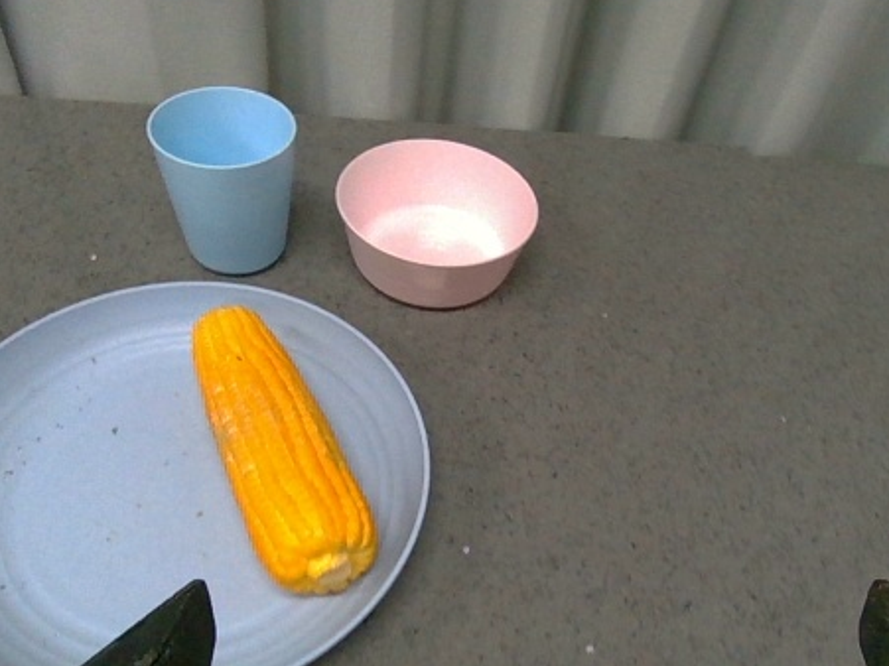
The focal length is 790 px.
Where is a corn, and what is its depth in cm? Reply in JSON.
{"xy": [302, 499], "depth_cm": 31.4}
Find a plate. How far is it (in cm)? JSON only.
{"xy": [60, 499], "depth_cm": 35.0}
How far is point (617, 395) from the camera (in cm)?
43.9
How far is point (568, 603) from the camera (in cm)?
35.4
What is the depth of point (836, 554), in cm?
38.9
